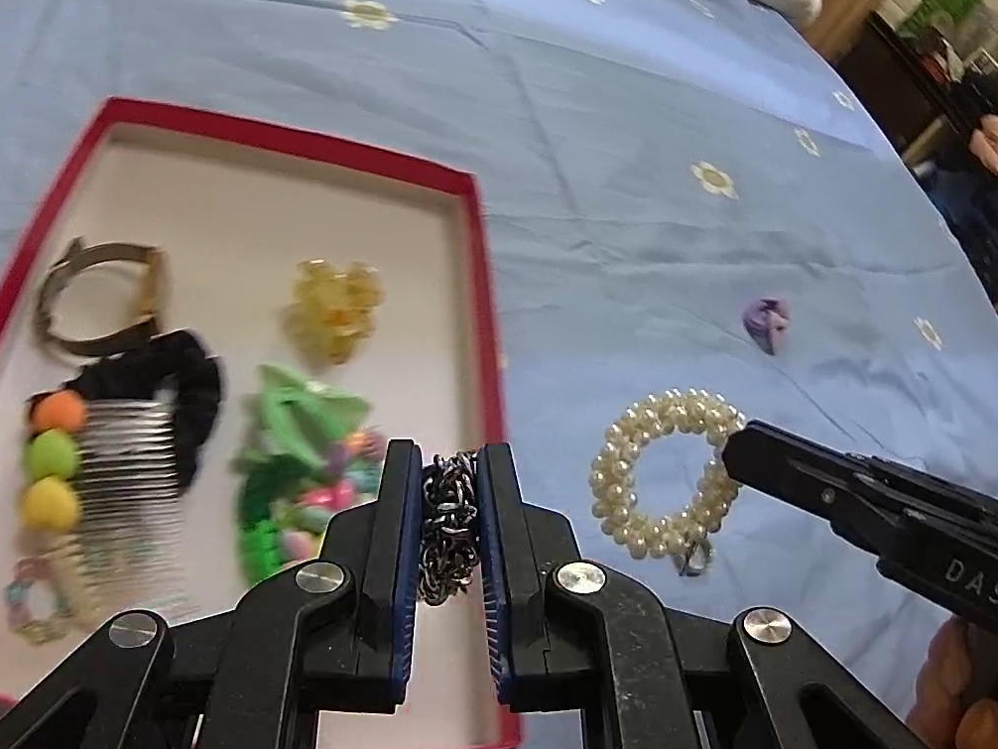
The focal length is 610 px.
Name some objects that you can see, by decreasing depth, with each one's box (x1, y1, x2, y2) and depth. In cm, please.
- purple hair clip: [743, 298, 790, 355], 39.9 cm
- colorful ball hair clip: [288, 260, 383, 365], 25.6 cm
- black scrunchie: [64, 330, 222, 493], 22.3 cm
- pearl bracelet: [589, 390, 746, 559], 19.3 cm
- silver metal comb: [72, 400, 194, 622], 17.6 cm
- colorful ball hair clip: [20, 389, 88, 535], 16.1 cm

